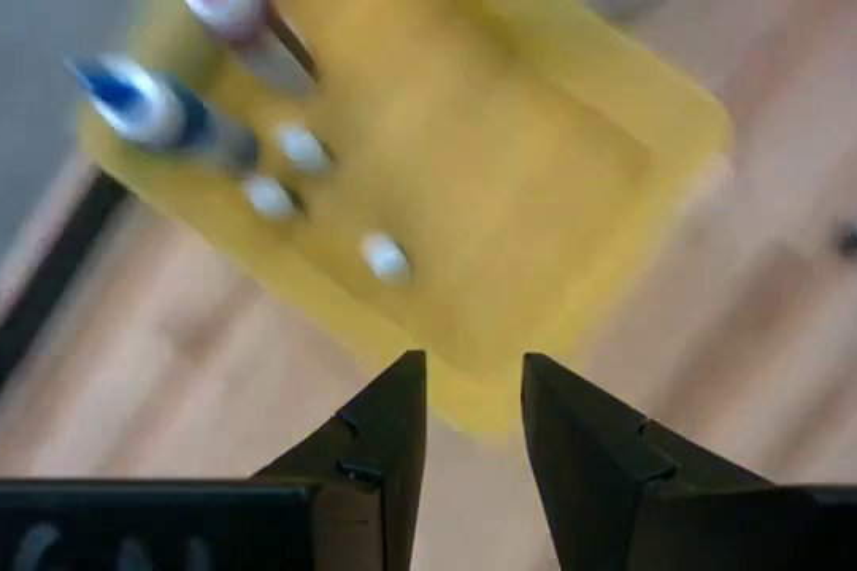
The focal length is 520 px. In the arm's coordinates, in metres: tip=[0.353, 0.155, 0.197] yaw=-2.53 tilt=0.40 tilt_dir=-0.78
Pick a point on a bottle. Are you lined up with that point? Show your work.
Bottle: pixel (157, 116)
Going straight down, the gripper lands at: (478, 337)
Offset right in the picture ≈ -0.131 m
Offset up in the picture ≈ 0.095 m
Picture right, in the arm's axes = (cos(yaw), sin(yaw)) = (cos(-2.53), sin(-2.53)) = (-0.819, -0.574)
Picture up, in the arm's axes = (-sin(yaw), cos(yaw)) = (0.574, -0.819)
Move = offset right × picture right + offset up × picture up = -0.131 × (-0.819, -0.574) + 0.095 × (0.574, -0.819) = (0.162, -0.003) m
Target = tip + move = (0.353, 0.155) + (0.162, -0.003) = (0.515, 0.152) m
Length of the move = √(0.162² + (-0.003)²) = 0.162 m
Lined up (within 0.02 m)? 0.162 ≥ 0.02, so no
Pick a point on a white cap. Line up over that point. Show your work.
White cap: pixel (380, 251)
Going straight down, the gripper lands at: (478, 337)
Offset right in the picture ≈ -0.050 m
Offset up in the picture ≈ 0.046 m
Picture right, in the arm's axes = (cos(yaw), sin(yaw)) = (cos(-2.53), sin(-2.53)) = (-0.819, -0.574)
Picture up, in the arm's axes = (-sin(yaw), cos(yaw)) = (0.574, -0.819)
Move = offset right × picture right + offset up × picture up = -0.050 × (-0.819, -0.574) + 0.046 × (0.574, -0.819) = (0.067, -0.009) m
Target = tip + move = (0.353, 0.155) + (0.067, -0.009) = (0.420, 0.146) m
Length of the move = √(0.067² + (-0.009)²) = 0.068 m
Already lined up (within 0.02 m)? 0.068 ≥ 0.02, so no
